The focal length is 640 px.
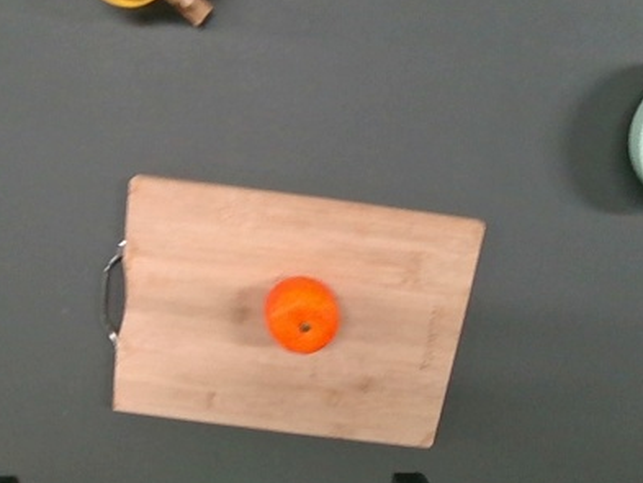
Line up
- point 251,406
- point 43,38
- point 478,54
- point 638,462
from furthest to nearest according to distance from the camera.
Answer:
point 638,462, point 251,406, point 478,54, point 43,38

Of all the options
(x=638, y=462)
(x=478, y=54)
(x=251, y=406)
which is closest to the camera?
(x=478, y=54)

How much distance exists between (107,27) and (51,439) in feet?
1.355

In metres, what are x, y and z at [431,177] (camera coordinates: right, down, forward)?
(0.099, -0.058, 0.607)

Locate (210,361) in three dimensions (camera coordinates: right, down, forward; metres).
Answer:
(-0.110, 0.118, 0.612)

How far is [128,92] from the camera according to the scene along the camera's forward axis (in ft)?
1.836

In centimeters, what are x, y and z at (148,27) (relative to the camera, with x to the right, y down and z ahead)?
(-15.2, -18.7, 55.0)

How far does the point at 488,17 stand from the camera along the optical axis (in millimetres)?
581

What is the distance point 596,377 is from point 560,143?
242 mm

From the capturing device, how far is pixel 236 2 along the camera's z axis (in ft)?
1.819

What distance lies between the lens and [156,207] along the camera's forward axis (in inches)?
22.64

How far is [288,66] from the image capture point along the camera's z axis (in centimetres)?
57.1

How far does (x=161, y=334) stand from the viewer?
23.71 inches

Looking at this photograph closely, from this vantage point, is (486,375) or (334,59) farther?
(486,375)

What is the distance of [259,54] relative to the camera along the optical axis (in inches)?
22.28

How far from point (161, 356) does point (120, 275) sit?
8.9 cm

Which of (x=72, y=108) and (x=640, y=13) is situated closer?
(x=72, y=108)

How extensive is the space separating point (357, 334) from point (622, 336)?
0.268 meters

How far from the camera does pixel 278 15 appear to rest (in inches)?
22.08

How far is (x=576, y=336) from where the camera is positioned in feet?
2.157

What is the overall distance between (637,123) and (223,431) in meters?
0.478

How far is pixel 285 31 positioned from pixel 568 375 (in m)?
0.437

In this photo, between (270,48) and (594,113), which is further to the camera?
(594,113)
